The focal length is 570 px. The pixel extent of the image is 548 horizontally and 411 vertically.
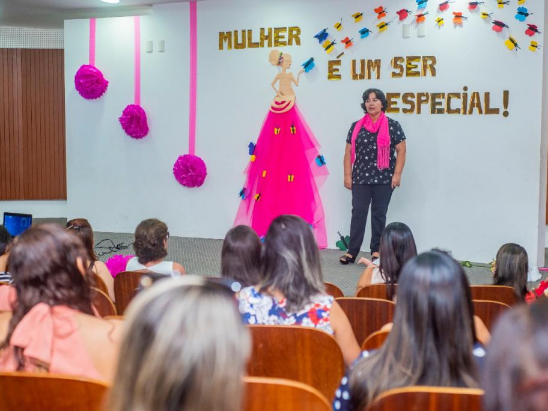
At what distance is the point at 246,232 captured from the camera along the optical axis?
261 cm

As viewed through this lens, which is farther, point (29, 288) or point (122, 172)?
point (122, 172)

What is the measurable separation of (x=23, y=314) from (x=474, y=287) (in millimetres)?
1952

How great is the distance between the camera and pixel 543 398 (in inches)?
31.9

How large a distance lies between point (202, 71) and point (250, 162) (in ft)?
4.11

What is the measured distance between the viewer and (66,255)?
1647 millimetres

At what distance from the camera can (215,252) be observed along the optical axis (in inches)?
241

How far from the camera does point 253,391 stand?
1228 millimetres

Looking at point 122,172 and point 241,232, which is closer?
point 241,232

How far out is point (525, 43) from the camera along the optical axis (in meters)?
5.26

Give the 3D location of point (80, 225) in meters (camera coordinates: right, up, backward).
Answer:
(-1.09, -0.11, -3.26)

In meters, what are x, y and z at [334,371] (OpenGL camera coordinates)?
(0.19, -0.51, -1.76)

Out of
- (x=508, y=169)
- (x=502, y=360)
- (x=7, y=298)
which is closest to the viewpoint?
(x=502, y=360)

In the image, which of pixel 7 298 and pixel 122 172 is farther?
pixel 122 172

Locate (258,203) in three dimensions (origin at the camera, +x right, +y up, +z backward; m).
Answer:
(-0.18, 0.02, -6.61)

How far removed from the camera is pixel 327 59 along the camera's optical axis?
615 cm

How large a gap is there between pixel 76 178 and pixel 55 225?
6204mm

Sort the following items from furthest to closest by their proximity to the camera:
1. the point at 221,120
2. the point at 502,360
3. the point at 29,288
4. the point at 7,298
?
the point at 221,120 > the point at 7,298 > the point at 29,288 > the point at 502,360

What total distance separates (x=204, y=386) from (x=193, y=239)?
240 inches

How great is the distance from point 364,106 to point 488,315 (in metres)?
3.56

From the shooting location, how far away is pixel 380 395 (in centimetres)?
122

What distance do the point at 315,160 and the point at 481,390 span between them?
205 inches

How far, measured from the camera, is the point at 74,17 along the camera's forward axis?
7.91 metres
